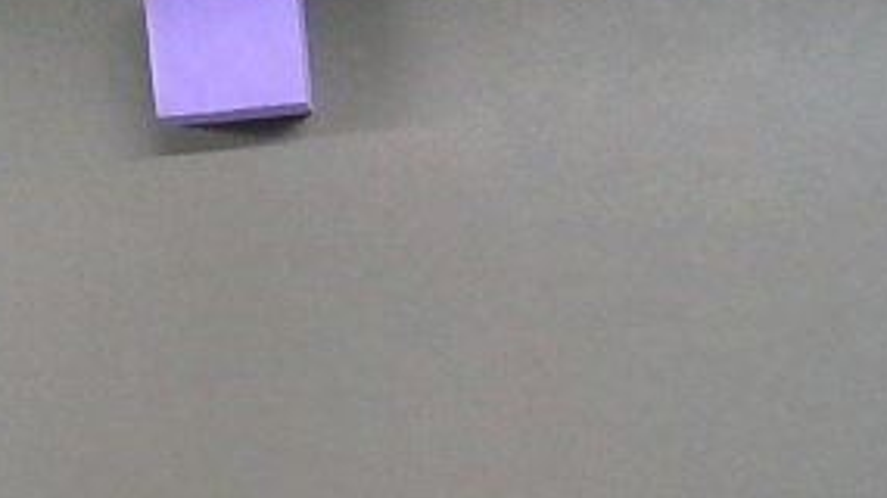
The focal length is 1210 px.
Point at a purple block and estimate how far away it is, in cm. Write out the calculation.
Location: (228, 26)
Edge pixels: (151, 46), (306, 31)
Apparent size = sqrt((306 - 151)^2 + (46 - 31)^2) = 156 px
Real size: about 6.3 cm
Distance from the camera = focal length * real size / apparent size = 1210 * 6.3 / 156 = 48.9 cm
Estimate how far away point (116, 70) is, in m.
0.545
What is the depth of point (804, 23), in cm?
52.6
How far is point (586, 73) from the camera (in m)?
0.534
